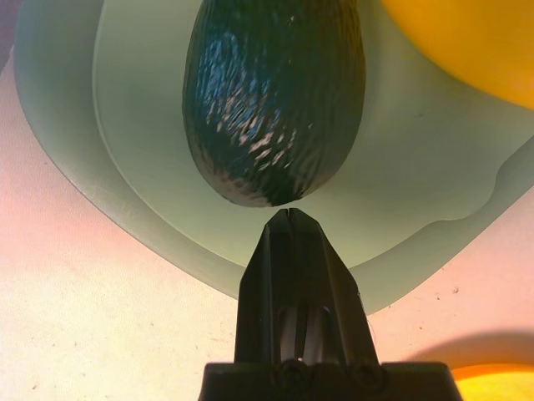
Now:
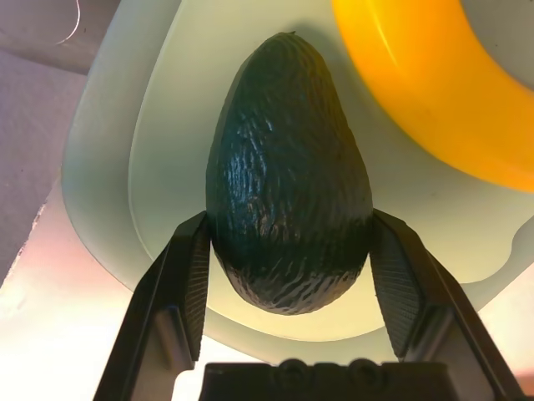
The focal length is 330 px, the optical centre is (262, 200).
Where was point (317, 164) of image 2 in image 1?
[304, 17]
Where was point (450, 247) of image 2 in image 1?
[434, 177]
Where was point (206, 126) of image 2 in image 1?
[187, 13]
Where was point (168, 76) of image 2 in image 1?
out of view
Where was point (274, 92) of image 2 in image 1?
out of view
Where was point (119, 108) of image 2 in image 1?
out of view
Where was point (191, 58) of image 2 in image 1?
out of view
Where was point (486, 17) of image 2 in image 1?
out of view
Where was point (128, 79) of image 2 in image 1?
out of view
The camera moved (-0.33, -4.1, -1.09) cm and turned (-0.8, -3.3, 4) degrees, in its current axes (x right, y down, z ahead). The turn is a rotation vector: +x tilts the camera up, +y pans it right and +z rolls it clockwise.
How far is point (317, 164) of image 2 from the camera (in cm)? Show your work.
Same point in image 1: (304, 17)
Lens distortion: small
With the camera's turn undone = (304, 17) rotated by (0.8, 3.3, -4) degrees = (311, 6)
Parallax in y = 6 − 164 = -158 px
Pixels from centre = 6 − 200 = -194 px
Depth = (focal length × move down − pixels from centre × move ahead) / parallax = (330 × (-4.1) − (-194) × (-1.09)) / (-158) = (-1353 − 211.46) / (-158) = -1564.46 / (-158) = 9.9 cm
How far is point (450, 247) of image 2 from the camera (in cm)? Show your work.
Same point in image 1: (434, 177)
Lens distortion: small
With the camera's turn undone = (434, 177) rotated by (0.8, 3.3, -4) degrees = (457, 159)
Parallax in y = 159 − 247 = -88 px
Pixels from centre = 159 − 200 = -41 px
Depth = (focal length × move down − pixels from centre × move ahead) / parallax = (330 × (-4.1) − (-41) × (-1.09)) / (-88) = (-1353 − 44.69) / (-88) = -1397.69 / (-88) = 15.9 cm
